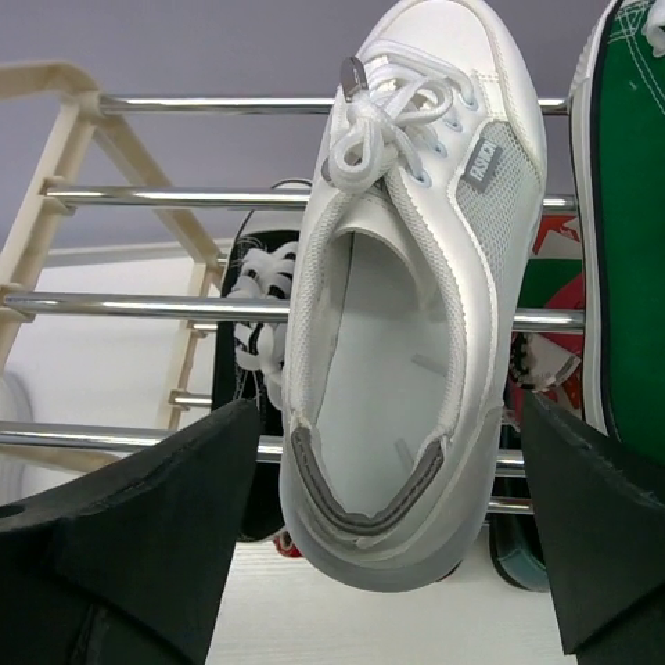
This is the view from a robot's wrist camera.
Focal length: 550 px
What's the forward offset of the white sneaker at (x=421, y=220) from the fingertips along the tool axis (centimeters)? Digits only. 4.0
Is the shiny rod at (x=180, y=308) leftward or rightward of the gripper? left
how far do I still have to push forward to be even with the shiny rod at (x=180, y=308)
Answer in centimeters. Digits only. 7.6
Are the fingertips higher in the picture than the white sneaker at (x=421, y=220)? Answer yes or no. no
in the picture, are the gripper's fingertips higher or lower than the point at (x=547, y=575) higher
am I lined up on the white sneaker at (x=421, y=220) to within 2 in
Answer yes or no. yes
